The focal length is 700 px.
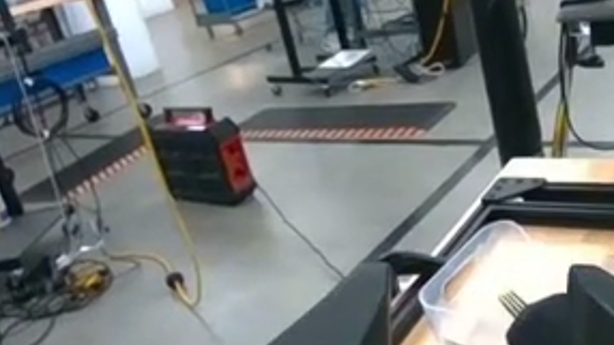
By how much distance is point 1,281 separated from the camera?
10.003 ft

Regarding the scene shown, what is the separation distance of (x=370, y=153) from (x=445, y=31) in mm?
1352

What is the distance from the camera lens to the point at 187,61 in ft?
19.488

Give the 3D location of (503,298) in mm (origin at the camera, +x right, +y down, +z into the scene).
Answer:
(180, 116, 616)

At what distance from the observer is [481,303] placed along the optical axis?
24.79 inches

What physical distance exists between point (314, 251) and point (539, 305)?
2316 millimetres

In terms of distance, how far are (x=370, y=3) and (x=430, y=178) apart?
267.4 centimetres

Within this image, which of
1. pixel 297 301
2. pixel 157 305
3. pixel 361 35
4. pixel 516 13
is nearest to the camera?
pixel 516 13

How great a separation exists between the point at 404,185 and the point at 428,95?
122.1 cm

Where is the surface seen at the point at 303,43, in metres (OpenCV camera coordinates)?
(-0.002, -0.954, 5.218)

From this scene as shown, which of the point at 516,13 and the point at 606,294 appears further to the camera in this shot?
the point at 516,13

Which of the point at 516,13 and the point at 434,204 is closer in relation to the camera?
the point at 516,13

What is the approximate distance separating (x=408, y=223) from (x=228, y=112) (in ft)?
7.492

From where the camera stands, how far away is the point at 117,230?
338.6cm

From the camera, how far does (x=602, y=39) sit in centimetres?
102.3

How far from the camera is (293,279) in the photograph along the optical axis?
253.8 centimetres

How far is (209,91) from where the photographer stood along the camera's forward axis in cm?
523.7

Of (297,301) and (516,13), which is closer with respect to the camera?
(516,13)

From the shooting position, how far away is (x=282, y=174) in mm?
3501

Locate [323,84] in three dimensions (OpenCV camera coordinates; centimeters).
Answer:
(12.8, -59.7, 476.1)

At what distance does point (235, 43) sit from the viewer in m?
6.112

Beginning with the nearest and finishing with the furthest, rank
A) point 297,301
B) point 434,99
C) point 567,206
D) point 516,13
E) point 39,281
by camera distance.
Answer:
1. point 567,206
2. point 516,13
3. point 297,301
4. point 39,281
5. point 434,99

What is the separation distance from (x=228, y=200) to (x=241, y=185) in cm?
9.1
